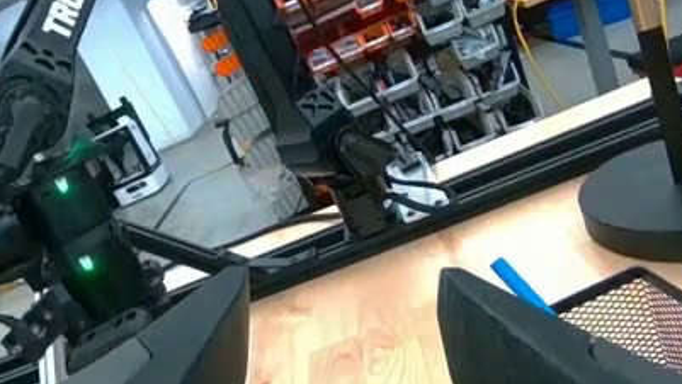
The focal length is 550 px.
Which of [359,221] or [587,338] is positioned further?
[359,221]

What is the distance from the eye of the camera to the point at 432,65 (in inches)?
86.95

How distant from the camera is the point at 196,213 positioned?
4119mm

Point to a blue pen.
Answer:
[522,282]

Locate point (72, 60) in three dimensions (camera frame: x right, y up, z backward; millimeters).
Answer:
(-201, 99, -391)

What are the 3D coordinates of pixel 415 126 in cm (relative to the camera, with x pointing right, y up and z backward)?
(29.3, 26.3, -224.7)

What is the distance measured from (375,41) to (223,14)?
1.686 metres

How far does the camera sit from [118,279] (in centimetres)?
39.5

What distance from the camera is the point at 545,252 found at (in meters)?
0.475

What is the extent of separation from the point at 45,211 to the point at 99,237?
0.042 meters

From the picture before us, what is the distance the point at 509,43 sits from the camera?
84.46 inches

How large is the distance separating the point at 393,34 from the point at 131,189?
12.427ft

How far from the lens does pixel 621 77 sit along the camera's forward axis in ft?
8.473

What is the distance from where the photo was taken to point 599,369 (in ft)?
0.223

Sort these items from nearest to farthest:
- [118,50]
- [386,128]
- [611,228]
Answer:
[611,228] < [386,128] < [118,50]

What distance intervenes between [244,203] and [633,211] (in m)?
3.523

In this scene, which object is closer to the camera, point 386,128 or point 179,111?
point 386,128

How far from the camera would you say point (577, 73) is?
3.074 metres
